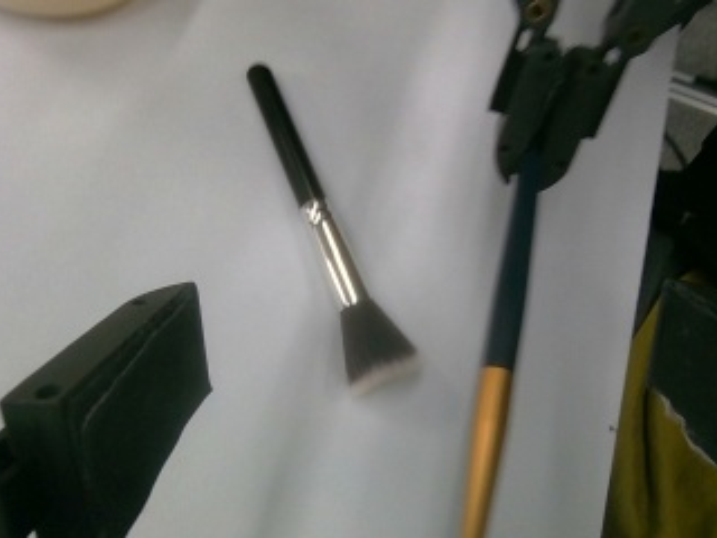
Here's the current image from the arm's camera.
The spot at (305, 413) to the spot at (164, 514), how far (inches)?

2.2 inches

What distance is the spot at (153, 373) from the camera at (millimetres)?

76 millimetres

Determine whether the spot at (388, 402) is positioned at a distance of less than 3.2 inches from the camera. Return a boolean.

False

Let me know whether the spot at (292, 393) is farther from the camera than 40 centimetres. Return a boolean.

False

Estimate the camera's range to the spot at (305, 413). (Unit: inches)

7.0 inches

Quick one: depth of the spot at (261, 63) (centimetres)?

21.6 centimetres

